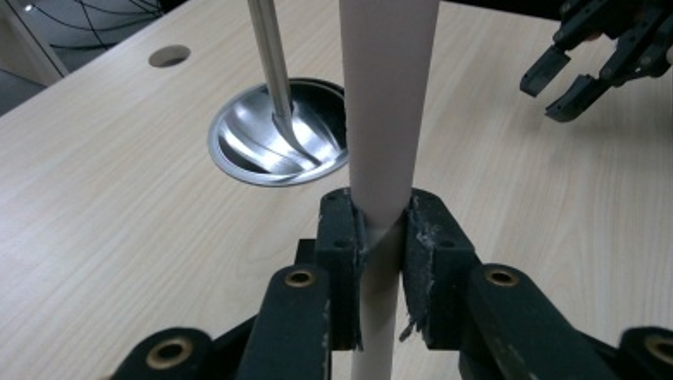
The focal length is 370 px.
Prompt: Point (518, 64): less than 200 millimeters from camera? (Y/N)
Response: N

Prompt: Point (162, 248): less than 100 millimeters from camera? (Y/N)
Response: N

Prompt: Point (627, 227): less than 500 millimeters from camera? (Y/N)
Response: Y

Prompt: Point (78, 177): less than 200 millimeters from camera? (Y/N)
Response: N

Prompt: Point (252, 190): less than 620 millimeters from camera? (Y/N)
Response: Y

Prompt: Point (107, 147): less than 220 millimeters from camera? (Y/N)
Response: N

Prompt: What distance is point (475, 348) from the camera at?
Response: 71 millimeters

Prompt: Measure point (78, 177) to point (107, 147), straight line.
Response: 39 millimeters

